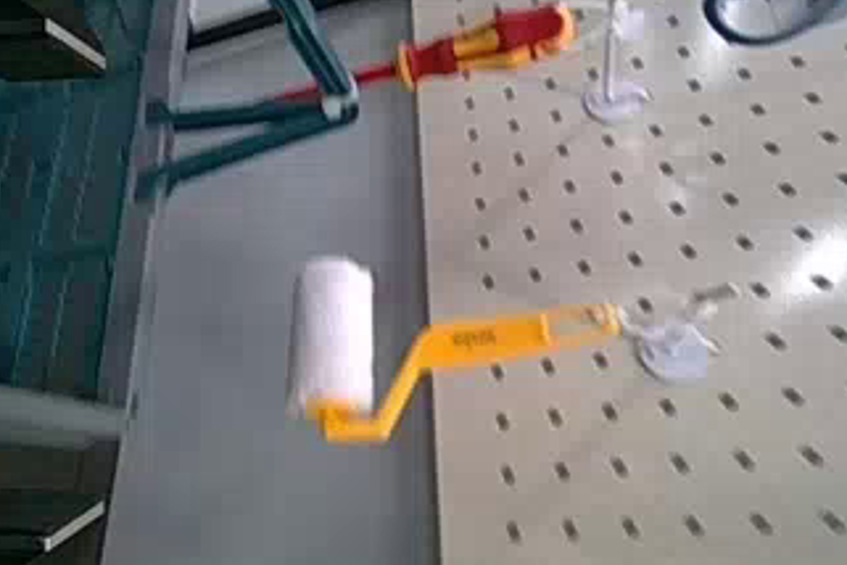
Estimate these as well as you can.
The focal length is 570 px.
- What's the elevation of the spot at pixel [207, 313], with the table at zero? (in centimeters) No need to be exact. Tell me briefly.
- Relative to the table, the height of the spot at pixel [207, 313] is 0 centimeters.
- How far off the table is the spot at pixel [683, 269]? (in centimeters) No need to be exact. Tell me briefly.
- Relative to the table, the height of the spot at pixel [683, 269] is 3 centimeters.
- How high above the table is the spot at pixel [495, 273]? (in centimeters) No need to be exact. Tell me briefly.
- Measured up from the table, the spot at pixel [495, 273] is at 3 centimeters.
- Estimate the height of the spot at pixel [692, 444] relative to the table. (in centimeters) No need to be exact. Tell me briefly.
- Measured up from the table, the spot at pixel [692, 444] is at 3 centimeters.
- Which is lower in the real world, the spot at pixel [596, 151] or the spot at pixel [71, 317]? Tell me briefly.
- The one that's lower is the spot at pixel [596, 151].
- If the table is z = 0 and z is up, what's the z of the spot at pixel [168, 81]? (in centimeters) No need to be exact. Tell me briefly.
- Relative to the table, the height of the spot at pixel [168, 81] is 17 centimeters.
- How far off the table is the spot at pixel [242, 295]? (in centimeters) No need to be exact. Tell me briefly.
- The spot at pixel [242, 295] is 0 centimeters above the table.
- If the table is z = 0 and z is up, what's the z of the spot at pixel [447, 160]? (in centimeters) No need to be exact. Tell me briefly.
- The spot at pixel [447, 160] is 3 centimeters above the table.
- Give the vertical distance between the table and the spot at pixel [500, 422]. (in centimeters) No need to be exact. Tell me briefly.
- The spot at pixel [500, 422] is 3 centimeters above the table.
